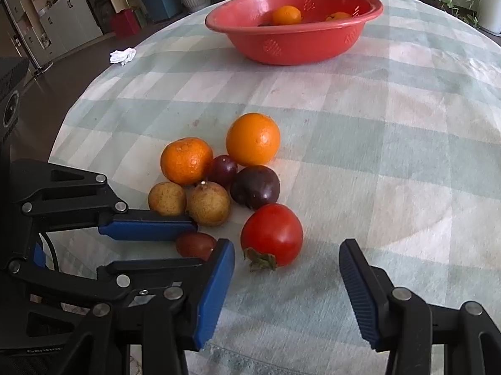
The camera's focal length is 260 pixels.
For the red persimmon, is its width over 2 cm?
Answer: yep
